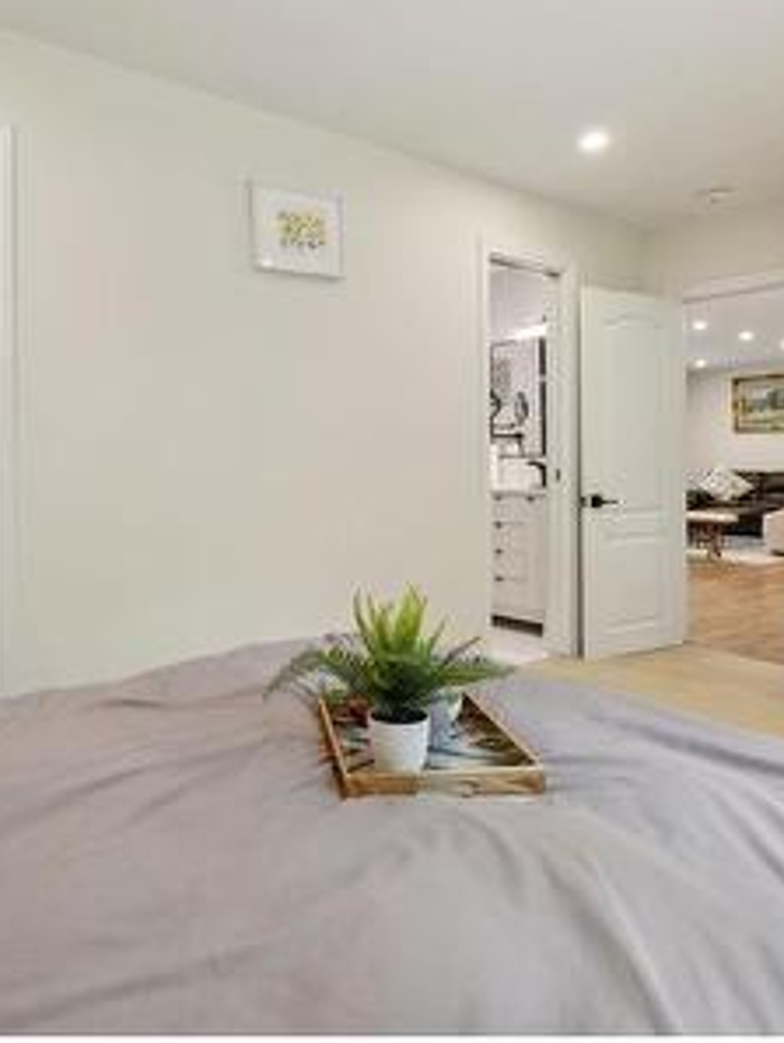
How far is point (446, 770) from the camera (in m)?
1.051
